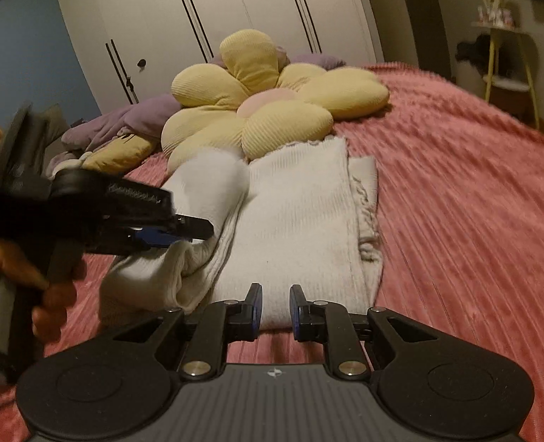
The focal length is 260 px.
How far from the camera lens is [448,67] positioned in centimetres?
210.4

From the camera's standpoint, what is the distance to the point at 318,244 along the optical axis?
0.21 meters

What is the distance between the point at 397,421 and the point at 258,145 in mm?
390

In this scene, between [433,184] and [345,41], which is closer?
[433,184]

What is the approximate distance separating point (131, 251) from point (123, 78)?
236.5cm

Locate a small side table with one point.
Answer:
(497, 30)

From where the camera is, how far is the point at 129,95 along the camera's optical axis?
189.9cm

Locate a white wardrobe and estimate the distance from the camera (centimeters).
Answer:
[218, 31], 159.9 centimeters

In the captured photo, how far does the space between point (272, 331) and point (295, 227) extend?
101 millimetres

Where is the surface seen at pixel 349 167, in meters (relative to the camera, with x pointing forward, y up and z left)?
(0.286, 0.061, -0.087)

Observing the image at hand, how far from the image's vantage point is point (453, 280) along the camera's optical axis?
0.15 m

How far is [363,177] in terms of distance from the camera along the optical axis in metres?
0.26

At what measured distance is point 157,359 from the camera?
0.187ft

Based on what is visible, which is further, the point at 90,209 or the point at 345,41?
the point at 345,41

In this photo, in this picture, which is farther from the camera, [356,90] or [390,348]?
[356,90]

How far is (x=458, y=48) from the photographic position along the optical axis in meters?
1.39

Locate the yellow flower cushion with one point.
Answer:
(264,106)

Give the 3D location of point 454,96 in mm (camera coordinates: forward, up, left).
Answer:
(395, 256, -367)

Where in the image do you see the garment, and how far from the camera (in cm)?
(300, 215), 25.4 cm

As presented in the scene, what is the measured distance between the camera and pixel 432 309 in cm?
14.1

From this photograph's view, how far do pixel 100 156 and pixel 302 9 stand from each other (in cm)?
171.3
